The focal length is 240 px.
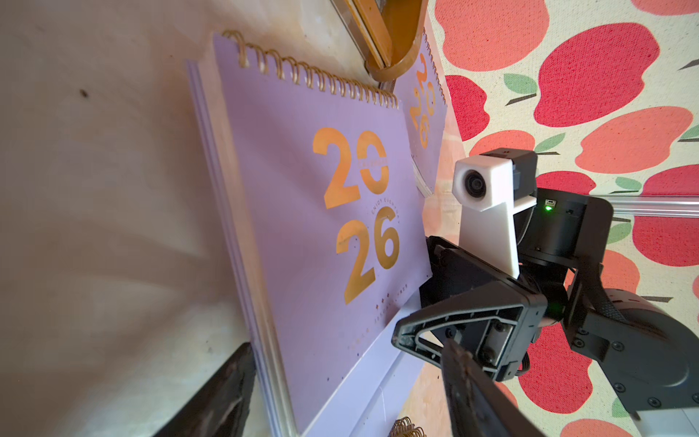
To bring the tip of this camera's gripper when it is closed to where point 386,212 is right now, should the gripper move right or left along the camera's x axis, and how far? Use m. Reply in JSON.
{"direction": "right", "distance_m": 0.026}

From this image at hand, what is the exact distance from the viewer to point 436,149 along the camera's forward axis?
12.45 inches

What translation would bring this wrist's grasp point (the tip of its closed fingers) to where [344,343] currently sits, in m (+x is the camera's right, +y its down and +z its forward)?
(-0.001, 0.009, 0.025)

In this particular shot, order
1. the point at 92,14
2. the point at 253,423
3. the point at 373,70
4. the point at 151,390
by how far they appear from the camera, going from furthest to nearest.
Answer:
the point at 373,70, the point at 253,423, the point at 151,390, the point at 92,14

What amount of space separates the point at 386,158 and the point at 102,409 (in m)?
0.16

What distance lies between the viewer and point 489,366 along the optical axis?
0.490 feet

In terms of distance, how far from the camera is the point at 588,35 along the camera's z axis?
0.33 metres

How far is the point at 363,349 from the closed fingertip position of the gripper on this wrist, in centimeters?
4.3

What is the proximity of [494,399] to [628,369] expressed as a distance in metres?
0.17

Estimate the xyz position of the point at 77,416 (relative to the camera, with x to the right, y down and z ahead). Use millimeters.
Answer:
(-86, 61, 78)

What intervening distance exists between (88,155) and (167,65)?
0.04 meters

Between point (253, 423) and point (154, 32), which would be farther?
point (253, 423)

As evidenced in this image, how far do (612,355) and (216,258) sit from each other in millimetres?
243

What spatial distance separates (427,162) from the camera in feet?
0.96

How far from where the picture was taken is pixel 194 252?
10.1cm

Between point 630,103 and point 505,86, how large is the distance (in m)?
0.20

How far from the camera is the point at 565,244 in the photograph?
0.584ft

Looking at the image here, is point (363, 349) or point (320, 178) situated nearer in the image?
point (320, 178)

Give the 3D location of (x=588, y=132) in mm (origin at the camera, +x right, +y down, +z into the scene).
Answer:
(466, -145, 466)

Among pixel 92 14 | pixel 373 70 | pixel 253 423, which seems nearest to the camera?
pixel 92 14

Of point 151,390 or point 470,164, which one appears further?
point 470,164

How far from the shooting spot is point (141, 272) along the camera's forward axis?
0.09 m

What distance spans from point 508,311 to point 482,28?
14.91 inches

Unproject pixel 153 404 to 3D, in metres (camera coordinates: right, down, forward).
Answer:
(-0.074, 0.069, 0.094)

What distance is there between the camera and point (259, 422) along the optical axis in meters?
0.13

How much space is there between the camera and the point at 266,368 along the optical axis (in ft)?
0.31

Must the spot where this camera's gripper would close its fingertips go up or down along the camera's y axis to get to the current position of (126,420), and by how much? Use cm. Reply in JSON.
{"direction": "down", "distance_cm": 1.9}
